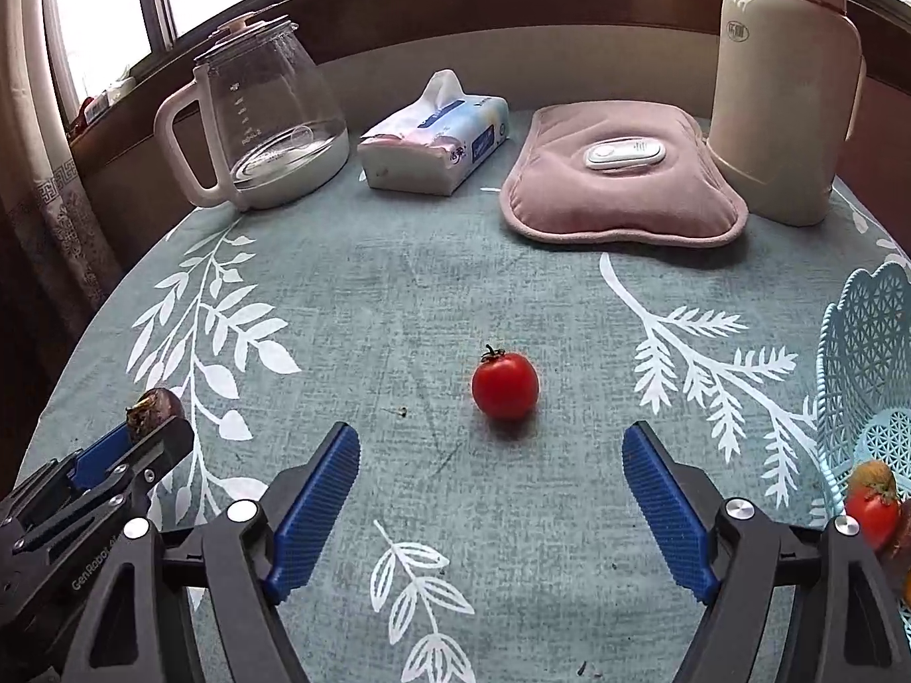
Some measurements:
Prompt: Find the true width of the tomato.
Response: Looks like 29 mm.

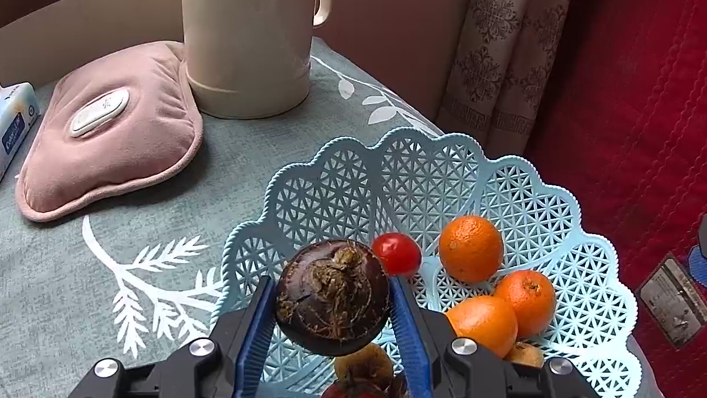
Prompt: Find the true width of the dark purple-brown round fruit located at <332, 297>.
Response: Looks like 38 mm.

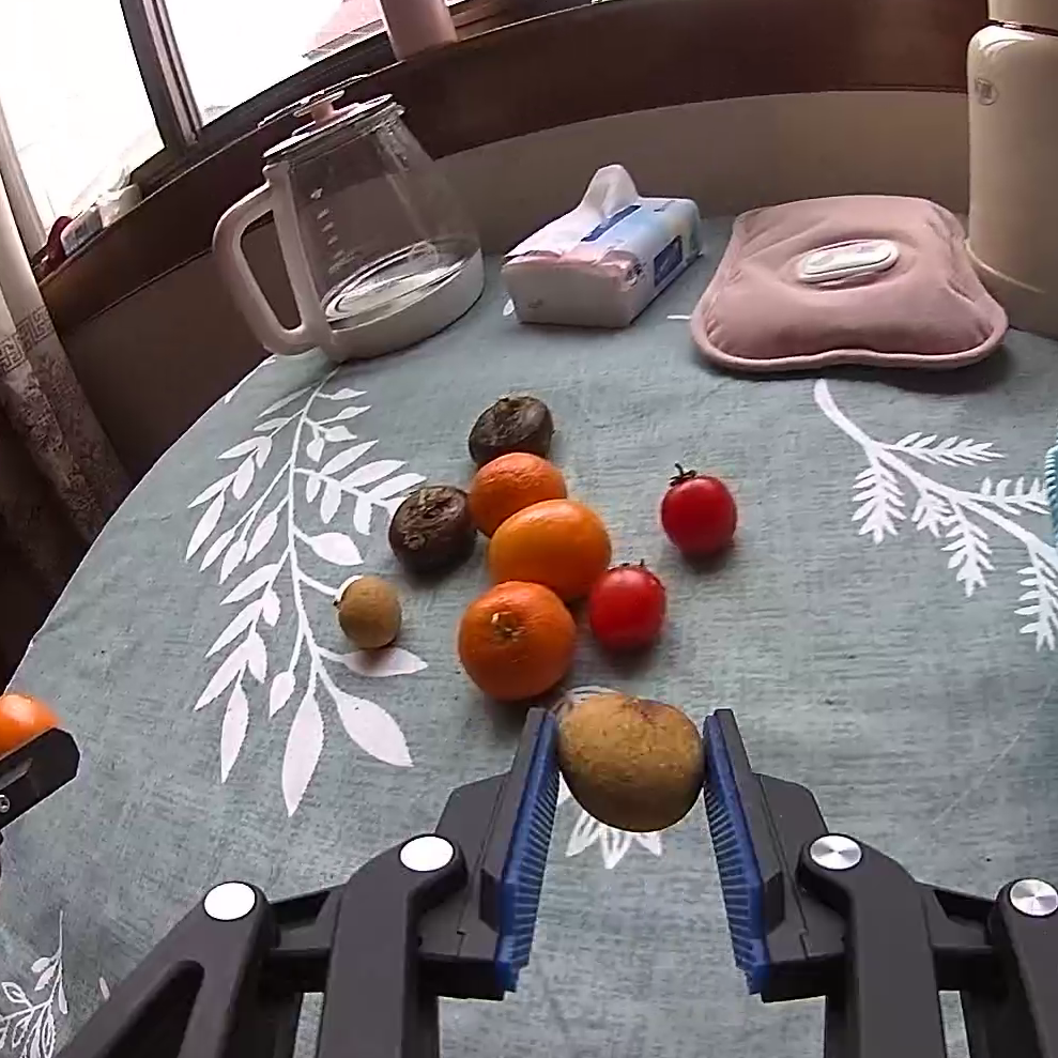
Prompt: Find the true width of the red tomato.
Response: Looks like 27 mm.

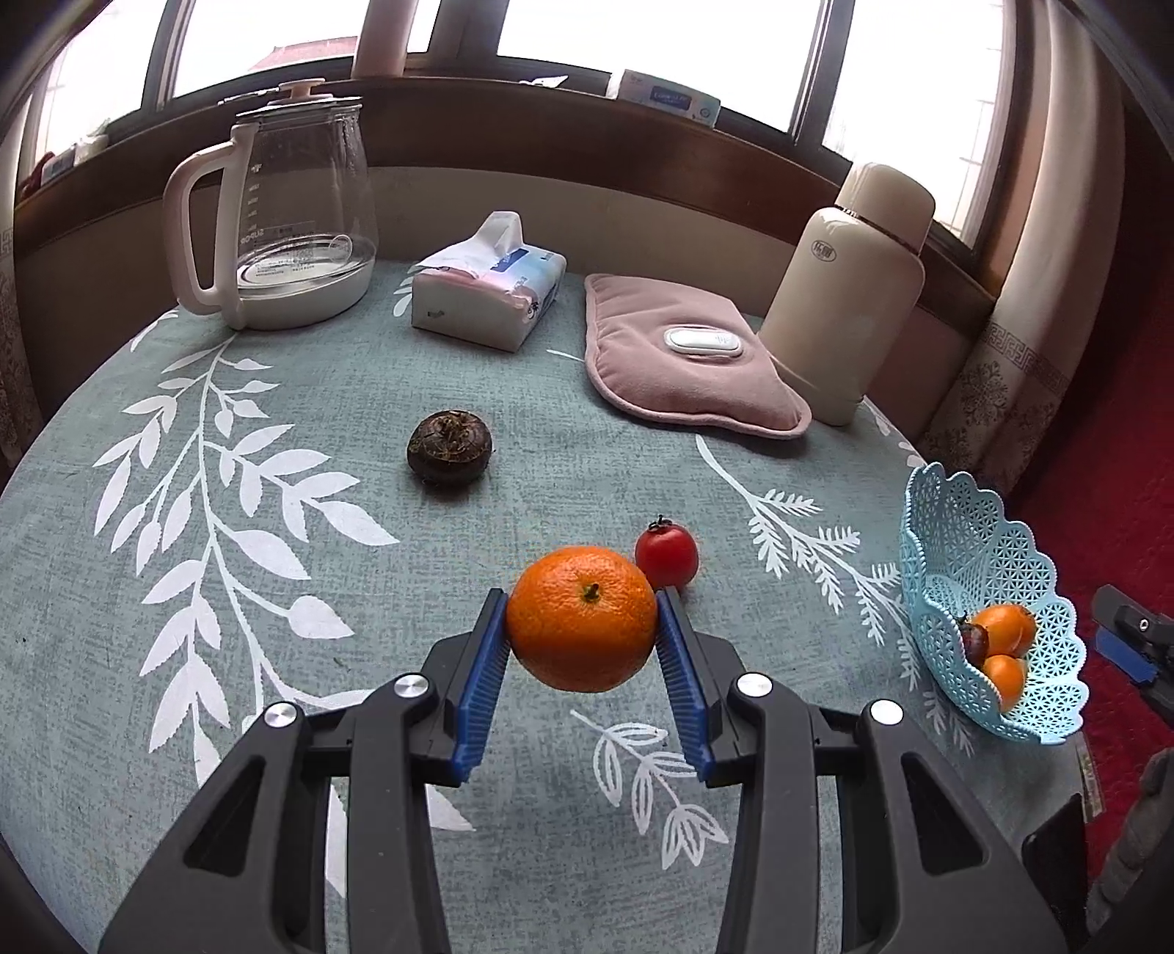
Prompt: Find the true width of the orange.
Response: Looks like 38 mm.

